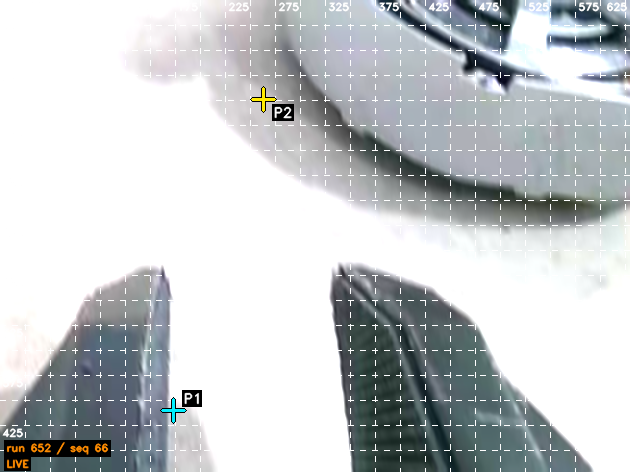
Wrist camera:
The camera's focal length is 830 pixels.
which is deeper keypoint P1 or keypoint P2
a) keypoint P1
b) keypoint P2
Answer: b)
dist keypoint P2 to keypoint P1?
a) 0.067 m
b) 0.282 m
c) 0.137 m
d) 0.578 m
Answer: a)
